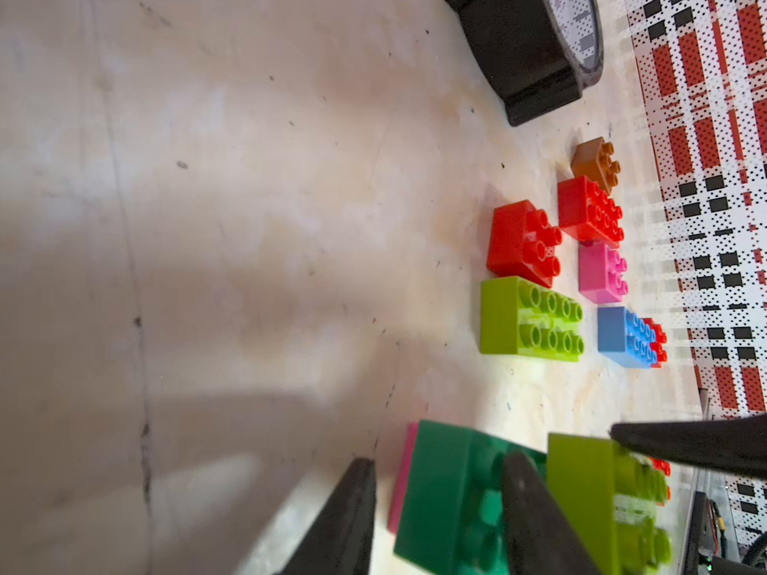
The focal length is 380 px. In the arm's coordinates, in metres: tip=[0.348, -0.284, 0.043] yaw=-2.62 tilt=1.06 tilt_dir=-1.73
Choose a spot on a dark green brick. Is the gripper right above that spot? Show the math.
Dark green brick: pixel (445, 511)
Going straight down, the gripper lands at: (435, 475)
Gap right in the image ≈ 0.000 m
Gap up in the image ≈ -0.007 m
Image right, in the arm's axes = (cos(yaw), sin(yaw)) = (cos(-2.62), sin(-2.62)) = (-0.867, -0.498)
Image up, in the arm's axes = (-sin(yaw), cos(yaw)) = (0.498, -0.867)
Move = gap right * image right + gap up * image up = 0.000 * (-0.867, -0.498) + (-0.007) * (0.498, -0.867) = (-0.003, 0.006) m
New position = tip + move = (0.348, -0.284) + (-0.003, 0.006) = (0.345, -0.278) m
Distance to move = sqrt((-0.003)^2 + 0.006^2) = 0.007 m
Lined up (within 0.02 m)? 0.007 < 0.02, so yes
